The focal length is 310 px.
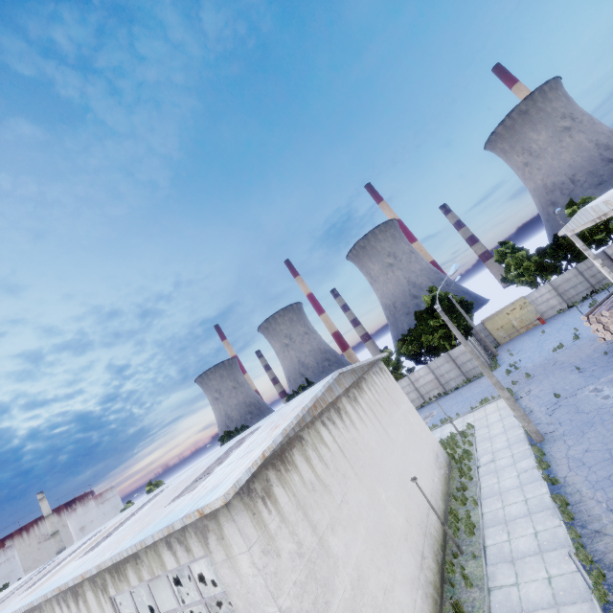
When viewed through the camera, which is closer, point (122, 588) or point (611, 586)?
point (611, 586)

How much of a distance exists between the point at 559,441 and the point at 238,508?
16632 mm

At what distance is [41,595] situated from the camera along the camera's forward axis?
11.6 meters

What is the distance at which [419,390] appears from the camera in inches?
1459

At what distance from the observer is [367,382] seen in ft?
59.1

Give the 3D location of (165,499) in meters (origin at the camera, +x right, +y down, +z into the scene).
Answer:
(-6.11, 8.35, 13.27)

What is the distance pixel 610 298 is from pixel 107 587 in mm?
28194

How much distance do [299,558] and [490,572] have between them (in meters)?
8.07

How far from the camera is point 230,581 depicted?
759 centimetres

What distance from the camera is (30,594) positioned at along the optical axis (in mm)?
14422

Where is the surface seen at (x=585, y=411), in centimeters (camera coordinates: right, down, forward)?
(1503, 565, 1650)

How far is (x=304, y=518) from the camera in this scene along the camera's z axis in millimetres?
8984

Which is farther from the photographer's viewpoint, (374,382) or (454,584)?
(374,382)

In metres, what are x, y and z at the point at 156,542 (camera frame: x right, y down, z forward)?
(-4.31, 6.79, 8.81)

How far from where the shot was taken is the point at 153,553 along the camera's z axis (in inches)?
351

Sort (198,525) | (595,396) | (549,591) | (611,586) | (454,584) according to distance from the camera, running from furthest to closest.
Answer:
(595,396), (454,584), (549,591), (611,586), (198,525)

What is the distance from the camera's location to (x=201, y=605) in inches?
899

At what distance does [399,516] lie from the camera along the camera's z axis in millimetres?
12477

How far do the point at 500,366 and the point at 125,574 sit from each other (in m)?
34.6

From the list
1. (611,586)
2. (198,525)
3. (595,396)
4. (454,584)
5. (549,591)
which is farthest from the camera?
(595,396)

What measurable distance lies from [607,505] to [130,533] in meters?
16.9

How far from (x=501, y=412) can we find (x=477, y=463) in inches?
247
